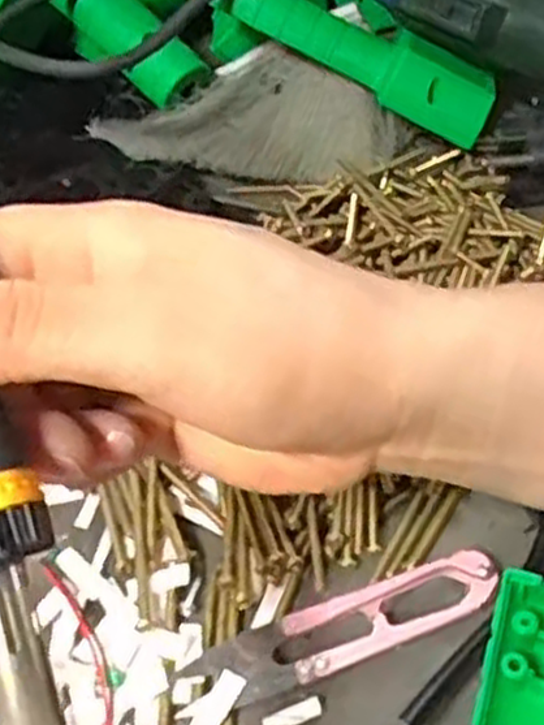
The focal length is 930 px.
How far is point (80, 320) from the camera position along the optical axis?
18.3cm

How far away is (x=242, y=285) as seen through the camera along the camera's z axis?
7.42 inches

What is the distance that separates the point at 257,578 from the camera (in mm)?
314

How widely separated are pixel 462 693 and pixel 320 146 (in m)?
0.261

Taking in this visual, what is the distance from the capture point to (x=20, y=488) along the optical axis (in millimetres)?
188

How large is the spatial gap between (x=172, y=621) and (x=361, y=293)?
0.517ft

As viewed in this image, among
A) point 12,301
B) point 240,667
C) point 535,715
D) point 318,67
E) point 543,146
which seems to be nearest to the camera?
point 12,301

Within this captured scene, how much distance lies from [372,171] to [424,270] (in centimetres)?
8.6

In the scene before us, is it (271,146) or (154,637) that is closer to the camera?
(154,637)

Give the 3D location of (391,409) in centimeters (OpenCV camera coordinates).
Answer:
(2.5, 1.0, 19.9)

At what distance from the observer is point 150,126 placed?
456 mm

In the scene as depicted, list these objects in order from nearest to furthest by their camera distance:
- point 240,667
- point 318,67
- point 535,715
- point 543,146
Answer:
point 535,715
point 240,667
point 543,146
point 318,67

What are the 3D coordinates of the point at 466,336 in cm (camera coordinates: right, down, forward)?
(4.2, -0.6, 19.9)

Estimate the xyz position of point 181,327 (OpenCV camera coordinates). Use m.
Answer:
(-0.017, -0.007, 0.182)

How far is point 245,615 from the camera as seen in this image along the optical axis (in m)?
0.313

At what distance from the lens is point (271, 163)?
0.446 meters

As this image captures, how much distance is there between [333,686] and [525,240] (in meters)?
0.204

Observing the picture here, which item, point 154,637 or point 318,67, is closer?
point 154,637

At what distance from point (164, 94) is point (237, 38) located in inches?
2.13

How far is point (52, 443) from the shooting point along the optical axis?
0.204m

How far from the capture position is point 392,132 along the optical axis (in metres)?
0.449

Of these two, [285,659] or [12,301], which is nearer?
[12,301]

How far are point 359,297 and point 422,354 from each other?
0.018 m
